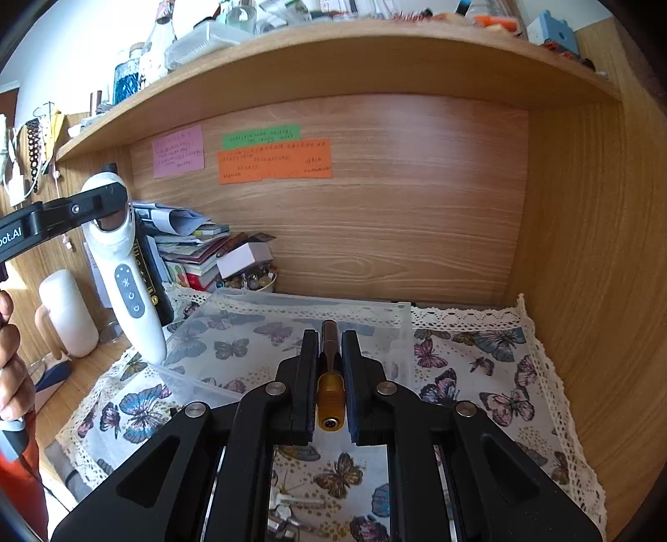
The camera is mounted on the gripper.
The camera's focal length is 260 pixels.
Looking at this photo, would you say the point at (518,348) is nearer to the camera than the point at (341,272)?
Yes.
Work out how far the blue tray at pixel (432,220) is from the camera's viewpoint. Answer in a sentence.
No blue tray in view, so I can't say.
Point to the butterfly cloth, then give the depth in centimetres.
(480,375), 25.6 centimeters
